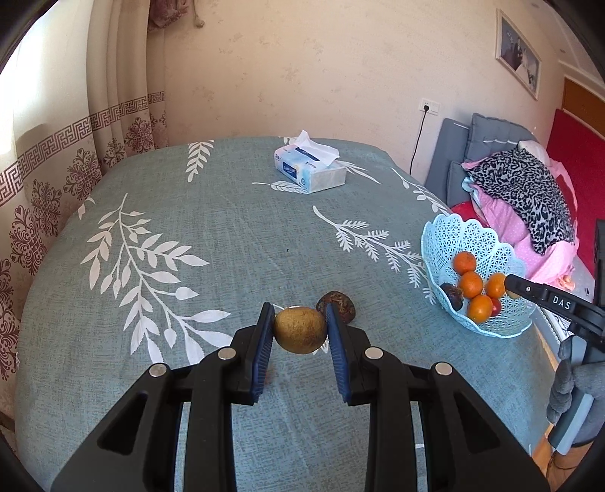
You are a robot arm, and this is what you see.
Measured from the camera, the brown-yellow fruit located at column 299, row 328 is 111 millimeters away.
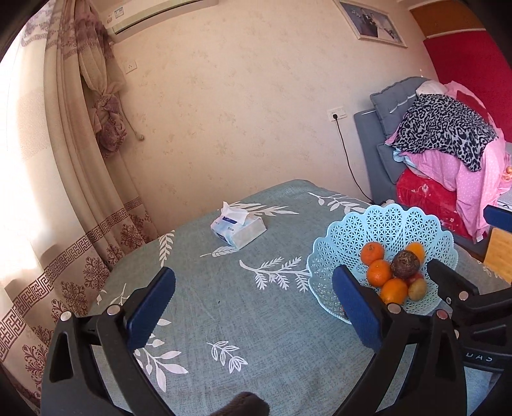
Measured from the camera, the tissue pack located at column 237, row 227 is 453 millimeters away.
